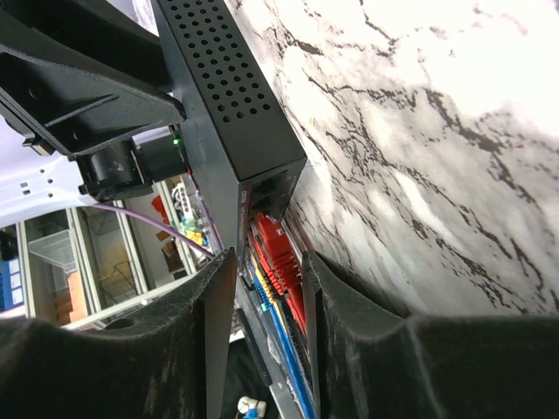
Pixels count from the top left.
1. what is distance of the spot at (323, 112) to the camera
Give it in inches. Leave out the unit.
3.7
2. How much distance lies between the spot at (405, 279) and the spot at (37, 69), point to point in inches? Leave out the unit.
7.9
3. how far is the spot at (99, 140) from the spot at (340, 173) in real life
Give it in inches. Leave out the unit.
6.7
